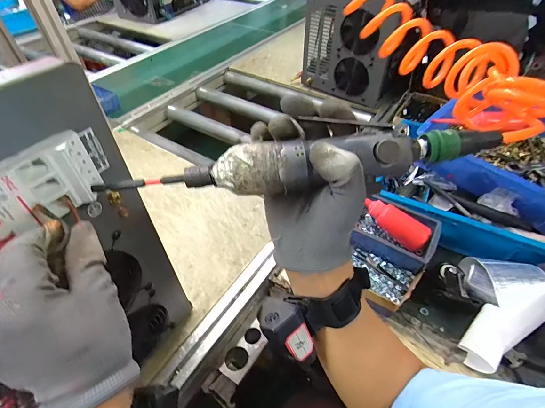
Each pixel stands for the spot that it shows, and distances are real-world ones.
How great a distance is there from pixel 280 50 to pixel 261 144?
1.15 metres

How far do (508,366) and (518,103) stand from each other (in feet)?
1.18

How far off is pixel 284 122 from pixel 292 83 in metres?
0.88

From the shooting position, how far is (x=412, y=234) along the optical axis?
1.666 feet

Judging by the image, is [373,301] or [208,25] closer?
[373,301]

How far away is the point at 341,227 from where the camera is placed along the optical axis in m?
0.23

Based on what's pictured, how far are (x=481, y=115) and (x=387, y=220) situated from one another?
0.21 m

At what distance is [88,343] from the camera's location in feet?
0.62

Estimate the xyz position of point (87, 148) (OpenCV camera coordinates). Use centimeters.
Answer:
(-15.1, -4.5, 25.0)

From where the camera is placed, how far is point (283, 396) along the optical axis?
0.58 metres

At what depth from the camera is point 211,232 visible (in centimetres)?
62.8

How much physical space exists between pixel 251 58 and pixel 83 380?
1269 millimetres

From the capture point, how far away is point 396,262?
513mm

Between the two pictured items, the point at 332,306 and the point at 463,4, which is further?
the point at 463,4

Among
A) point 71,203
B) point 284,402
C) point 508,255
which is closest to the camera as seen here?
point 71,203

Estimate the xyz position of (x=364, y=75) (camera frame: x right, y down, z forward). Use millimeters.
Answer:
(273, -381, 906)

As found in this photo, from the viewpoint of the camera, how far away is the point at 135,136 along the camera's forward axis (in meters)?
0.86

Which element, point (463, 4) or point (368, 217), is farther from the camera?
point (463, 4)

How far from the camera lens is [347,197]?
0.22 metres

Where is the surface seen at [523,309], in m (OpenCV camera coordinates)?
(0.358, 0.151, 0.436)

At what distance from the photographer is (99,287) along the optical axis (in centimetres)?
20.9

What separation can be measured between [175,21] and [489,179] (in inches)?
65.63

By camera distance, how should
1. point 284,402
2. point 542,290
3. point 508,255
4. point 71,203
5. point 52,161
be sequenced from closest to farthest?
point 52,161 → point 71,203 → point 542,290 → point 508,255 → point 284,402
